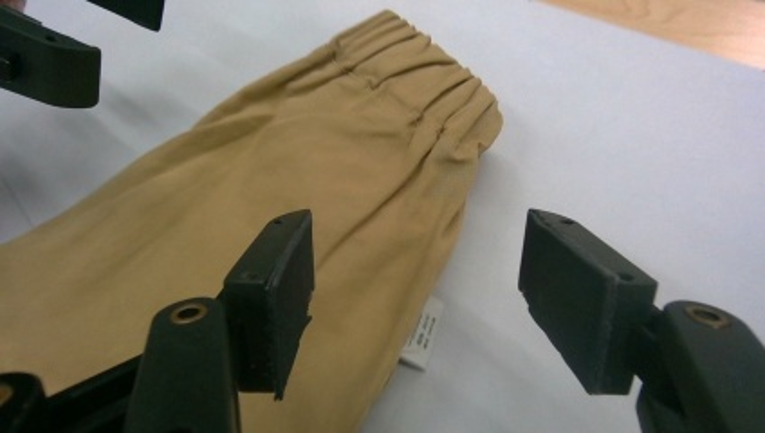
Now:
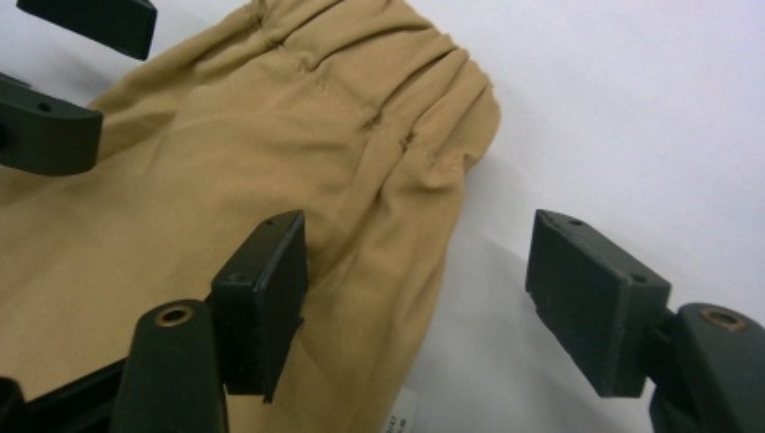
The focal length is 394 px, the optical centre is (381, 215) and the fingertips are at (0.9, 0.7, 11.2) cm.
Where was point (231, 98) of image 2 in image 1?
[315, 105]
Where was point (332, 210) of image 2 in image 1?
[388, 173]
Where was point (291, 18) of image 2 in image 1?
[359, 54]
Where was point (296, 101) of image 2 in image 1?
[364, 107]
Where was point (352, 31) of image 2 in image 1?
[403, 63]
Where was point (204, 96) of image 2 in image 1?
[295, 104]
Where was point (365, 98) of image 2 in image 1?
[412, 106]
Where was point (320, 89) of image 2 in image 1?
[380, 100]
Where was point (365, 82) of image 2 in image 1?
[412, 96]
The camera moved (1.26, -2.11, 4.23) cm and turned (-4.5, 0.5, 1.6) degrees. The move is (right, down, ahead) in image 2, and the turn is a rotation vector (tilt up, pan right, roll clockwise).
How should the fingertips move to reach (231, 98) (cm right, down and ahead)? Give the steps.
In image 1: (315, 105)
Lens distortion: small
Without the rotation = (315, 105) rotated by (4.5, -0.5, -1.6) degrees = (306, 73)
Disparity in x = 306 - 231 = 75 px
Pixels from centre = 306 - 381 = -75 px
Depth = (focal length * move right - pixels from centre * move ahead) / disparity = (394 * 1.26 - (-75) * 4.23) / 75 = (496.44 - (-317.25)) / 75 = 813.69 / 75 = 10.8 cm
Right of the camera = (x - centre x) * depth / focal length = (231 - 381) * 10.8 / 394 = -4.1 cm
Down from the camera = (y - centre y) * depth / focal length = (98 - 215) * 10.8 / 394 = -3.2 cm
Offset = (right, down, depth) - fingertips = (-4.1, -3.2, 10.8) - (0.9, 0.7, 11.2) = (-5.0, -3.9, -0.4) cm
If I closed now, would that point be between the fingertips? no
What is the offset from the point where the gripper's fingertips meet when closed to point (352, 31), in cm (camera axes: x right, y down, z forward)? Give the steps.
In image 1: (403, 63)
Lens distortion: small
Without the rotation = (403, 63) rotated by (4.5, -0.5, -1.6) degrees = (395, 26)
Disparity in x = 395 - 352 = 43 px
Pixels from centre = 395 - 381 = 14 px
Depth = (focal length * move right - pixels from centre * move ahead) / disparity = (394 * 1.26 - 14 * 4.23) / 43 = (496.44 - 59.22) / 43 = 437.22 / 43 = 10.2 cm
Right of the camera = (x - centre x) * depth / focal length = (352 - 381) * 10.2 / 394 = -0.8 cm
Down from the camera = (y - centre y) * depth / focal length = (31 - 215) * 10.2 / 394 = -4.8 cm
Offset = (right, down, depth) - fingertips = (-0.8, -4.8, 10.2) - (0.9, 0.7, 11.2) = (-1.7, -5.5, -1.0) cm
If I closed now, would that point be between the fingertips? no
